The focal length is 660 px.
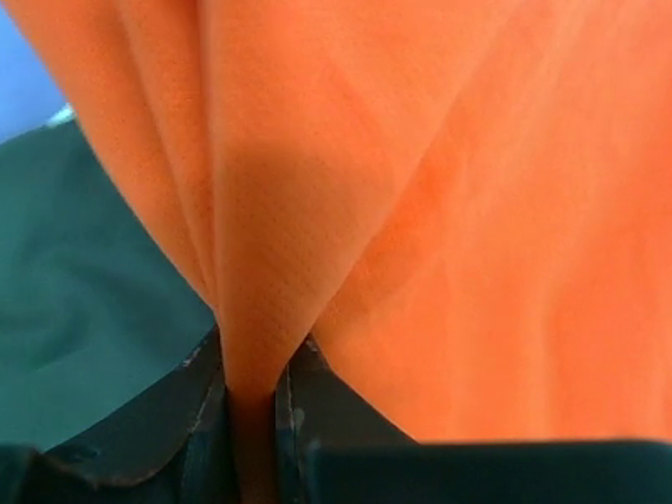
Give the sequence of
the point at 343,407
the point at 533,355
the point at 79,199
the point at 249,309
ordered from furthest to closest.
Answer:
the point at 79,199 → the point at 533,355 → the point at 249,309 → the point at 343,407

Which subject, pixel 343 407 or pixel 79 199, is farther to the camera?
pixel 79 199

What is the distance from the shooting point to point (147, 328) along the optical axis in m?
0.265

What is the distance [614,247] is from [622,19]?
0.081 metres

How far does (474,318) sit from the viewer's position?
0.675 ft

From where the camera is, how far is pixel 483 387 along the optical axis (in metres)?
0.206

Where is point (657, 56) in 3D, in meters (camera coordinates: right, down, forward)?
(0.119, -0.073, 0.253)

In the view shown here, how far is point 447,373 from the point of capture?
191 mm

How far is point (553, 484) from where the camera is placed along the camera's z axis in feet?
0.108

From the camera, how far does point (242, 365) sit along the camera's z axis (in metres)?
0.104

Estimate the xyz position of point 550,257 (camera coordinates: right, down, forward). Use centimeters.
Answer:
(7.3, 0.2, 23.2)

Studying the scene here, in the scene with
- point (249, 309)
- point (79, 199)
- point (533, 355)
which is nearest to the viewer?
point (249, 309)

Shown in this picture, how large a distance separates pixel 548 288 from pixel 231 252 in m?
0.152

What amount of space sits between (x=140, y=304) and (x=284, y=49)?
170 millimetres

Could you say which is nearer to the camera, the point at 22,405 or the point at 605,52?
the point at 605,52

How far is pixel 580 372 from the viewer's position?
0.237 meters

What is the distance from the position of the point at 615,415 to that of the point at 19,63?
0.293 metres

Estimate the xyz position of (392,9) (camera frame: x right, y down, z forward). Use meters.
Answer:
(0.012, -0.052, 0.143)

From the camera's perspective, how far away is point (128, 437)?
0.078m

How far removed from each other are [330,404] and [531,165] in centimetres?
15.5

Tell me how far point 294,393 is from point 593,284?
17.7 centimetres

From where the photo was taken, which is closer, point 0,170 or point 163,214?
point 163,214

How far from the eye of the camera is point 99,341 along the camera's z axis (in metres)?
0.270
